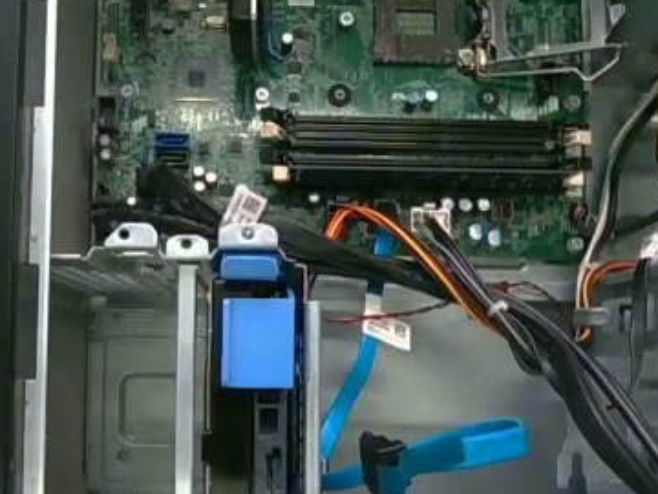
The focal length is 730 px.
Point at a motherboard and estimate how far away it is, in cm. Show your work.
Location: (331, 32)
Edges: (100, 55), (584, 60)
Apparent span = √((584 − 100)² + (60 − 55)²) = 484 px
True span ≈ 23.7 cm
Distance = focal length × true span ÷ apparent span = 730 × 23.7 ÷ 484 = 35.7 cm
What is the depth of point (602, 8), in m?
0.34
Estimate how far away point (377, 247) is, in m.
0.32
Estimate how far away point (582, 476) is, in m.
0.31
